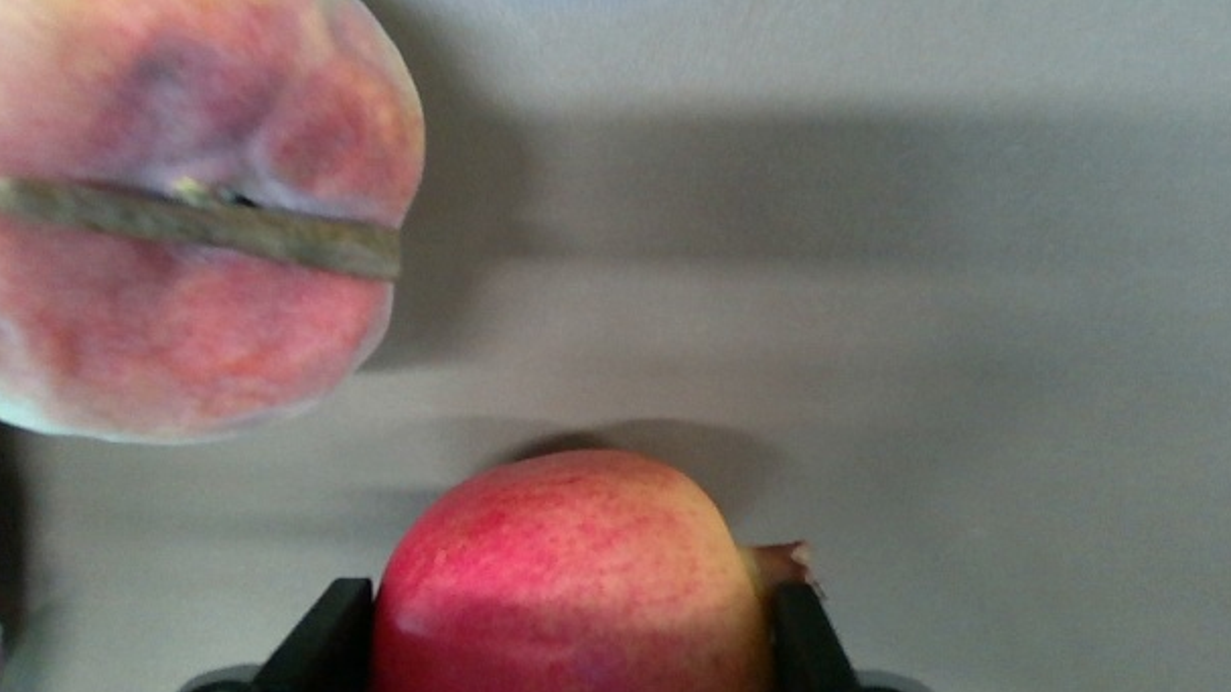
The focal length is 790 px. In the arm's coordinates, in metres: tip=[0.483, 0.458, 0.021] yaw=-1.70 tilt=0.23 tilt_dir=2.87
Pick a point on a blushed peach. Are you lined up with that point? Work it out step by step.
Blushed peach: at (173, 218)
Going straight down, the gripper lands at: (588, 539)
Gap right in the picture ≈ -0.044 m
Gap up in the picture ≈ 0.091 m
Picture right, in the arm's axes = (cos(yaw), sin(yaw)) = (cos(-1.70), sin(-1.70)) = (-0.129, -0.992)
Picture up, in the arm's axes = (-sin(yaw), cos(yaw)) = (0.992, -0.129)
Move = gap right × picture right + gap up × picture up = -0.044 × (-0.129, -0.992) + 0.091 × (0.992, -0.129) = (0.096, 0.032) m
Target = tip + move = (0.483, 0.458) + (0.096, 0.032) = (0.579, 0.490) m
Length of the move = √(0.096² + 0.032²) = 0.101 m
Lined up (within 0.02 m)? 0.101 ≥ 0.02, so no
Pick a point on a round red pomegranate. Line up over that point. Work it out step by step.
Round red pomegranate: at (576, 628)
Going straight down, the gripper lands at: (588, 539)
Gap right in the picture ≈ 0.003 m
Gap up in the picture ≈ 0.023 m, ignoring height (the point only appears below the landing spot because of the viewpoint)
Picture right, in the arm's axes = (cos(yaw), sin(yaw)) = (cos(-1.70), sin(-1.70)) = (-0.129, -0.992)
Picture up, in the arm's axes = (-sin(yaw), cos(yaw)) = (0.992, -0.129)
Move = gap right × picture right + gap up × picture up = 0.003 × (-0.129, -0.992) + 0.023 × (0.992, -0.129) = (0.022, -0.006) m
Target = tip + move = (0.483, 0.458) + (0.022, -0.006) = (0.505, 0.452) m
Length of the move = √(0.022² + (-0.006)²) = 0.023 m
Lined up to begin with (within 0.02 m)? 0.023 ≥ 0.02, so no
